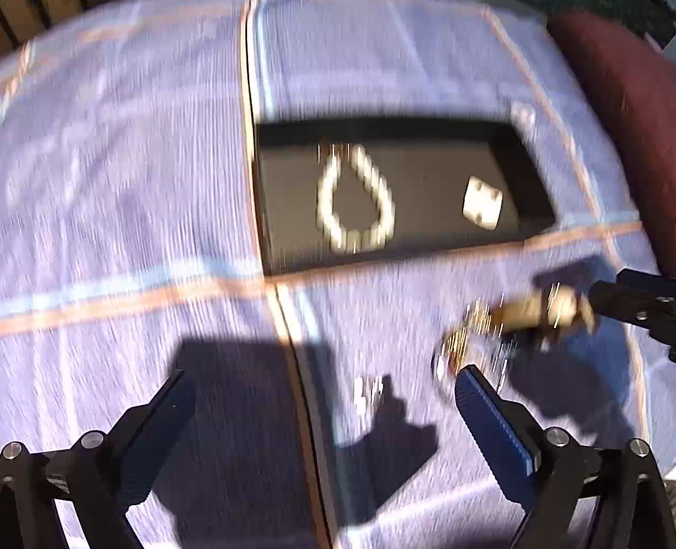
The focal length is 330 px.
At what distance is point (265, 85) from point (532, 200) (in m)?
0.235

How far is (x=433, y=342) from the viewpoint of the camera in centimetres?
20.3

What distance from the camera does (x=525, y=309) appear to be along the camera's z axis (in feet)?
0.596

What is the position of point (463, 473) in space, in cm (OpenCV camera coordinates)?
(8.1, 12.7, 17.4)

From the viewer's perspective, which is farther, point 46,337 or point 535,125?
point 535,125

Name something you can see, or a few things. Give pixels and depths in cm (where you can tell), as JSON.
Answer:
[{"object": "small white card", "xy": [483, 201], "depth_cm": 23.9}, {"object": "black tray", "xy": [441, 137], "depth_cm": 23.4}, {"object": "blue checked cloth", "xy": [109, 169], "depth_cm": 19.7}, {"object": "pearl necklace", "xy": [355, 201]}]

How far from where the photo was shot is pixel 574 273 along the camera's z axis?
0.777ft

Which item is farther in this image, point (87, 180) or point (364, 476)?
point (87, 180)

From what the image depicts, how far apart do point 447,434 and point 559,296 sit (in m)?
0.109

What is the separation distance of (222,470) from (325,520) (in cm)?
6.7

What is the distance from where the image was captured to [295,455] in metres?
0.169

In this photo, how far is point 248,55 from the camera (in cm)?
25.0

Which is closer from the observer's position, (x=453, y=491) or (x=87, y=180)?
(x=453, y=491)

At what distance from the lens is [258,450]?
0.544ft

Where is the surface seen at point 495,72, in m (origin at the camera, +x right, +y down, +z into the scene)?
(0.179, -0.225, 0.291)

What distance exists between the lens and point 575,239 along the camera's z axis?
9.68 inches

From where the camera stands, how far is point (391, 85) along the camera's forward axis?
263 mm

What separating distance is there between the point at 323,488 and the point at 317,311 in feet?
0.354
